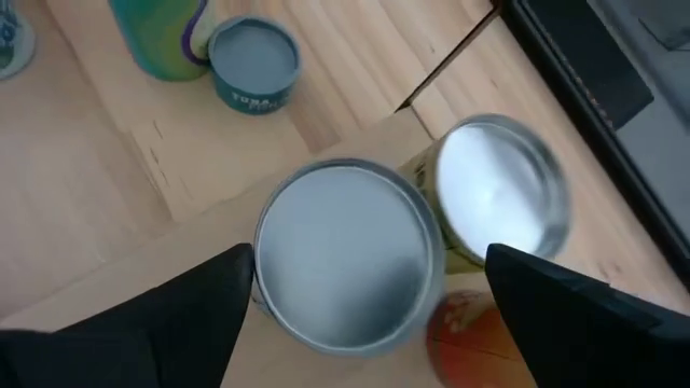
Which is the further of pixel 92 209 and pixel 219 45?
pixel 219 45

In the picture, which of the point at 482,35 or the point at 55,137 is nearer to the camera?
the point at 55,137

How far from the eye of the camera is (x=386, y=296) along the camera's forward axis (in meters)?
0.119

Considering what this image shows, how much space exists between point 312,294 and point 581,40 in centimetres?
49.1

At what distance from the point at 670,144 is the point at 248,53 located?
0.505 metres

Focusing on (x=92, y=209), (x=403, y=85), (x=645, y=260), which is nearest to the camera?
(x=92, y=209)

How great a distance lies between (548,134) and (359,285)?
0.338 meters

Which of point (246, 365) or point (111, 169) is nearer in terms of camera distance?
point (246, 365)

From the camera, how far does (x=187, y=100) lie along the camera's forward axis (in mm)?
260

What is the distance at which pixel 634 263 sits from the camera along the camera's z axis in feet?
1.157

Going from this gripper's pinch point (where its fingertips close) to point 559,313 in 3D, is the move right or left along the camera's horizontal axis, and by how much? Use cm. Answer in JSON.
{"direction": "right", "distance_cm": 3.8}

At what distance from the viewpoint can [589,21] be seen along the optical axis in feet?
1.456

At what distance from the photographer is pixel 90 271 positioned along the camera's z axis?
21.4cm

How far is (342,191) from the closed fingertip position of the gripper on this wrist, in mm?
28

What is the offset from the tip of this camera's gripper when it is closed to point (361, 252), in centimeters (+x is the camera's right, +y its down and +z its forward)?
(-0.4, 0.1, 1.2)

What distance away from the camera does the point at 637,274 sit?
1.150ft

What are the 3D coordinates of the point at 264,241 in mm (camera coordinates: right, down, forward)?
(-25, 15, 113)

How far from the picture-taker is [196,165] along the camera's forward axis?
0.250m

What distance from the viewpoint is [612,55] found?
440 millimetres

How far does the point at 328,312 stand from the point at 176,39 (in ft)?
0.662

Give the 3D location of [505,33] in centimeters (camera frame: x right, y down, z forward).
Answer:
(18.0, -18.1, 38.4)

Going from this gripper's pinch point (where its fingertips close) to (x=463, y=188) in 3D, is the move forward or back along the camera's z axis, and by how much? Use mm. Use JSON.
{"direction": "forward", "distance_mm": 30}

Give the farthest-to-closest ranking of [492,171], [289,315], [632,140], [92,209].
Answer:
1. [632,140]
2. [92,209]
3. [492,171]
4. [289,315]

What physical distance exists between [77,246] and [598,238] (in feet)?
1.453

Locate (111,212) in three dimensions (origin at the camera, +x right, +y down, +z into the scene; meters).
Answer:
(-0.151, 0.010, 0.226)

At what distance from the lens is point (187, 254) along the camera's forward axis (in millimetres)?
193

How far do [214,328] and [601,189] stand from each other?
1.376 feet
